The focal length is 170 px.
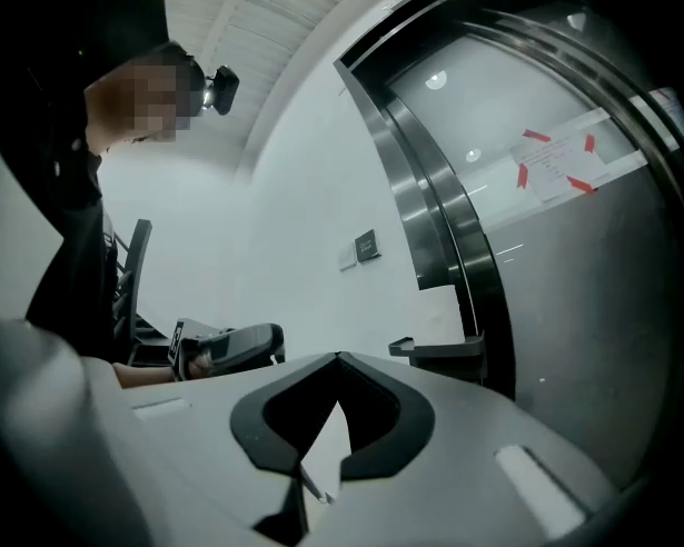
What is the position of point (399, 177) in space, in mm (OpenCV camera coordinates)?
(167, -278, 434)

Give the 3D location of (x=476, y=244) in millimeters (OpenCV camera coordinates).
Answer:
(422, -92, 443)

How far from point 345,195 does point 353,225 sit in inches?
6.65

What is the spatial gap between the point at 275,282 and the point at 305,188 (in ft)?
2.23

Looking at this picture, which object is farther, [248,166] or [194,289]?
[248,166]

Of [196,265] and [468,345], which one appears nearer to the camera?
[468,345]

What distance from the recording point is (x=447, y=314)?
25.4 cm

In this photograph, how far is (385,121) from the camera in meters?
0.49

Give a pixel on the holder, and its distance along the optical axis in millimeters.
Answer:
[442, 349], 235 millimeters

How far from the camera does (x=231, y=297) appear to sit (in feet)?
8.30

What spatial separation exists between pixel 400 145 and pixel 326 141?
67.6cm

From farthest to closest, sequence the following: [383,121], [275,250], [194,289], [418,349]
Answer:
1. [194,289]
2. [275,250]
3. [383,121]
4. [418,349]

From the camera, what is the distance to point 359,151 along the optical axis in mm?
664

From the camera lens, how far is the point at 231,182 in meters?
3.17

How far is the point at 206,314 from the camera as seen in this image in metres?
2.23

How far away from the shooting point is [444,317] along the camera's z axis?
25.4 centimetres

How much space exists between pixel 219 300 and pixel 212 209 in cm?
185.6

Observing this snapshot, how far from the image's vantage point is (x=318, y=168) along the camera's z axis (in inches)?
36.20
